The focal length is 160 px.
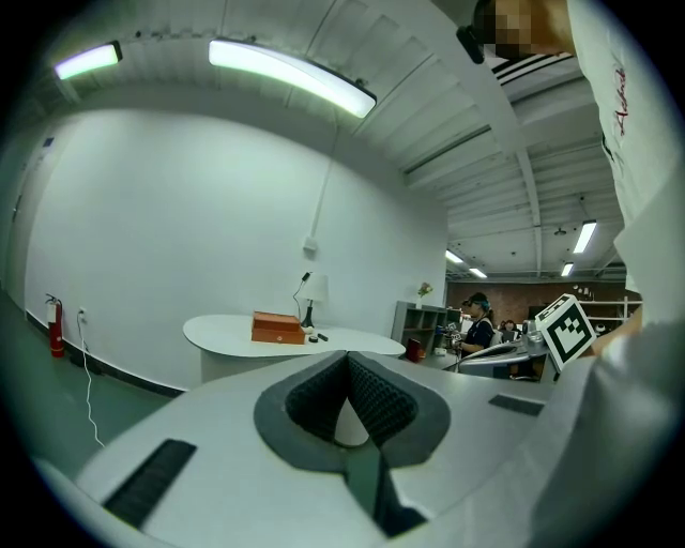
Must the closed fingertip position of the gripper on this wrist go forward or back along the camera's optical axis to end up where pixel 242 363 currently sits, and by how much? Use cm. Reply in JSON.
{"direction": "forward", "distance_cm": 43.4}

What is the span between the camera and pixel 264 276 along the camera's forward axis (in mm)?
1034

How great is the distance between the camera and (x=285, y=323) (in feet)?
2.583

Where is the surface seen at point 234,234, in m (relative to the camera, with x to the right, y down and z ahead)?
(-0.725, -0.247, 0.941)

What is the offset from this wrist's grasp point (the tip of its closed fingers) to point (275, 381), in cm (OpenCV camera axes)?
(-4.2, 0.1, -4.2)

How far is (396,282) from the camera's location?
1.616 metres

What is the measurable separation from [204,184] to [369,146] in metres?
1.613

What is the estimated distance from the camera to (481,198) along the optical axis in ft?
5.870

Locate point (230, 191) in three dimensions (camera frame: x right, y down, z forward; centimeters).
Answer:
(-78.5, -56.2, 91.5)

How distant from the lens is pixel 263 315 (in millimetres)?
807

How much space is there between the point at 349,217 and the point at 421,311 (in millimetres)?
1231

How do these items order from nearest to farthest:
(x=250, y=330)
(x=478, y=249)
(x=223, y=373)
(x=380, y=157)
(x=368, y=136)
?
(x=223, y=373) < (x=250, y=330) < (x=368, y=136) < (x=380, y=157) < (x=478, y=249)

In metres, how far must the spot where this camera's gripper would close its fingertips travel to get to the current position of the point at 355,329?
1.334

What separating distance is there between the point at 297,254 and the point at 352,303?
2.011 feet

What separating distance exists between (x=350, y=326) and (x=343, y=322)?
8.6 centimetres

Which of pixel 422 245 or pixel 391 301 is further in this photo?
pixel 422 245

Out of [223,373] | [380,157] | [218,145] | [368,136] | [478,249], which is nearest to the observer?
[223,373]

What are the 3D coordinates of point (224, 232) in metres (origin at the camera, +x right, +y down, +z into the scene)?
(-0.788, -0.259, 0.906)

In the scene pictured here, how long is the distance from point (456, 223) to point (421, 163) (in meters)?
1.598

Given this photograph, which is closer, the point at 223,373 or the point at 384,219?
the point at 223,373

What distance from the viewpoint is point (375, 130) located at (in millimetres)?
1279

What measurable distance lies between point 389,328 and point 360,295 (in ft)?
1.643

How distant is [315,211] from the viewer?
1214 millimetres

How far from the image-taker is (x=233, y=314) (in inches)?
36.45

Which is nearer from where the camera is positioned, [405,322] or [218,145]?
[218,145]

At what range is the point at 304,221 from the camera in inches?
46.17

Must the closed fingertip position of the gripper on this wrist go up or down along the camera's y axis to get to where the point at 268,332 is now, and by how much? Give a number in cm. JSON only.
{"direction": "down", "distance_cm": 20.6}
